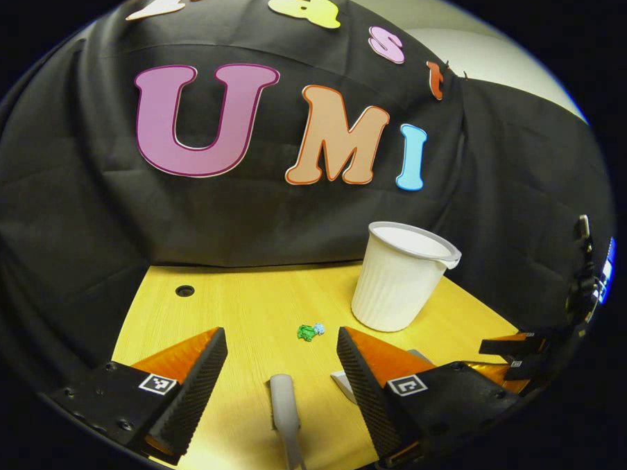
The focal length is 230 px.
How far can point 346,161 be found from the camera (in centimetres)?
55.0

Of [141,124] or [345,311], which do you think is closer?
[141,124]

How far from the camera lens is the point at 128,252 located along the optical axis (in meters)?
0.442

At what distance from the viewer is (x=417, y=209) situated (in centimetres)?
71.2

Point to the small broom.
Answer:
(285, 414)

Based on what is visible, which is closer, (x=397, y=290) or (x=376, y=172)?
(x=397, y=290)

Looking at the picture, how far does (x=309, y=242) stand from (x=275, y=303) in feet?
0.742

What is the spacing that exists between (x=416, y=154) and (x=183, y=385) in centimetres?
76.2

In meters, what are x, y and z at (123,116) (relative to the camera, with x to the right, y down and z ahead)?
(-0.406, -0.306, 0.283)

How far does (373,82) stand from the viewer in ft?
1.489

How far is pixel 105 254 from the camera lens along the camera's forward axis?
374mm

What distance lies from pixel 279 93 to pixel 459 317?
2.712ft

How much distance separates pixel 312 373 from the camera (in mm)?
332

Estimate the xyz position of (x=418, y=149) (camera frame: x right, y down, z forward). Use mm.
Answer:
(343, -304, 603)

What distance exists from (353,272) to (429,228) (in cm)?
36.8

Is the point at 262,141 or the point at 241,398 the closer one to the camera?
the point at 241,398

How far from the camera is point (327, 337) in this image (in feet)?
1.406

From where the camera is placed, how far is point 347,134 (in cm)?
50.9
